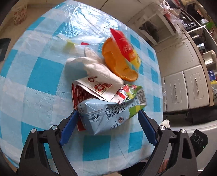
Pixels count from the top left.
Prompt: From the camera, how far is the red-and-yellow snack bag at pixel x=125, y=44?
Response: It's 13.9cm away.

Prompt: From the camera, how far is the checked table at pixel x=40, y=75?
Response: It's 10.1cm away.

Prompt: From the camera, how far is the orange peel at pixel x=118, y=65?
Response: It's 14.7cm away.

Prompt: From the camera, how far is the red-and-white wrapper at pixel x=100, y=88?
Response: It's 11.6cm away.

